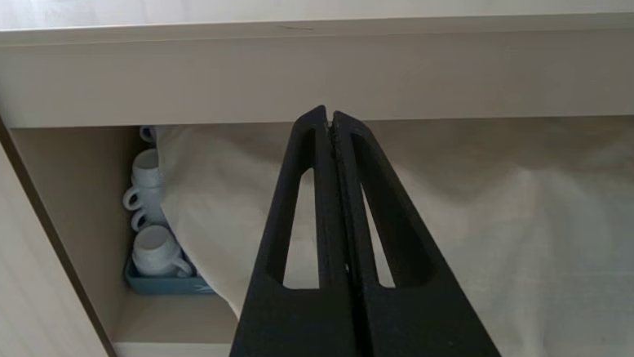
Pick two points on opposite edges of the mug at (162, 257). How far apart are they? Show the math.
Real size ≈ 7.5 cm
Edges: (162, 276), (163, 227)
Size in the image = √((163 − 162)² + (276 − 227)²) = 49 px
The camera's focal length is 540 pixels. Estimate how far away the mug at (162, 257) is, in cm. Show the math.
Depth = focal length × real size ÷ size in the image = 540 × 7.5 ÷ 49 = 82.7 cm
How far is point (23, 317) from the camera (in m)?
0.71
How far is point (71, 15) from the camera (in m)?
0.47
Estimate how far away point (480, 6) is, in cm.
44.5
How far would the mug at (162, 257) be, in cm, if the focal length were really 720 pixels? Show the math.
Depth = focal length × real size ÷ size in the image = 720 × 7.5 ÷ 49 = 110.2 cm
